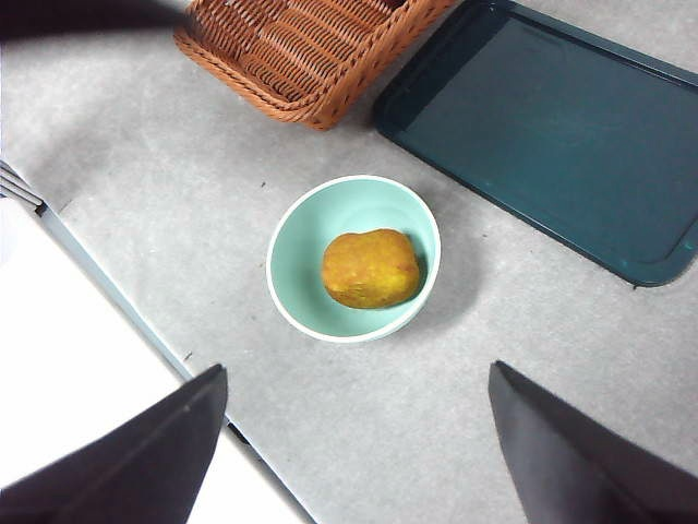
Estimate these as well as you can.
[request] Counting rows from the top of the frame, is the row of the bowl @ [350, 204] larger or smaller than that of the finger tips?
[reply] Smaller
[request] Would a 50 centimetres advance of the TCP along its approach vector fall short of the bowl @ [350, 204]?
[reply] No
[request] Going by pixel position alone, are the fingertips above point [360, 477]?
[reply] Yes
